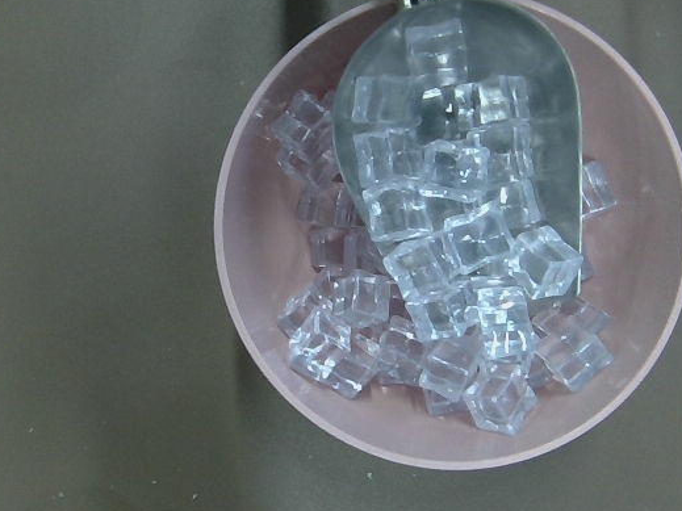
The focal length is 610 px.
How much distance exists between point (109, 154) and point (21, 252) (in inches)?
2.90

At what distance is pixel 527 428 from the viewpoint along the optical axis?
0.882ft

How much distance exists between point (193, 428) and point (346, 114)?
0.194m

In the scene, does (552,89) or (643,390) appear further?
(643,390)

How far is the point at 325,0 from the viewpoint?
354 mm

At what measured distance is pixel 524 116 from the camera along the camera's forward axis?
0.267m

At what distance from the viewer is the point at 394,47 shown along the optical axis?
25.0 cm

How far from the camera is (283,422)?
0.339 m

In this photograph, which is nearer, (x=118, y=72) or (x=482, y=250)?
(x=482, y=250)

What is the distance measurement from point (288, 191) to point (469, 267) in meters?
0.105

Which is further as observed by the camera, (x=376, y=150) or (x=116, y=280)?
(x=116, y=280)

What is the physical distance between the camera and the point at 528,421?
27.2 centimetres

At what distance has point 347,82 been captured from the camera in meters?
0.252

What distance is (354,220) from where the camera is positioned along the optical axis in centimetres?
30.6

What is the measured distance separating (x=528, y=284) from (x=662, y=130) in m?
0.085

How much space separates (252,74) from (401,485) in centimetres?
24.8

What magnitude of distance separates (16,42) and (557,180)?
0.299 metres

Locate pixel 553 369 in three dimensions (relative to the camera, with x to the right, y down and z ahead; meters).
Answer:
(0.096, 0.052, 0.276)

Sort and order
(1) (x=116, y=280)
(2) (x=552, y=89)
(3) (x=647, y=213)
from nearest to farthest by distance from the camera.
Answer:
(2) (x=552, y=89) < (3) (x=647, y=213) < (1) (x=116, y=280)

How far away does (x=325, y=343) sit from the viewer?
275mm

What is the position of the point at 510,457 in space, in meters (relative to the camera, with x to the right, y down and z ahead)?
(0.070, 0.083, 0.250)

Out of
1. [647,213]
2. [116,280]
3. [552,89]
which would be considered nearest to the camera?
[552,89]

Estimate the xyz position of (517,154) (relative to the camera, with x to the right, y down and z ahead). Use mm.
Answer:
(76, -44, 268)
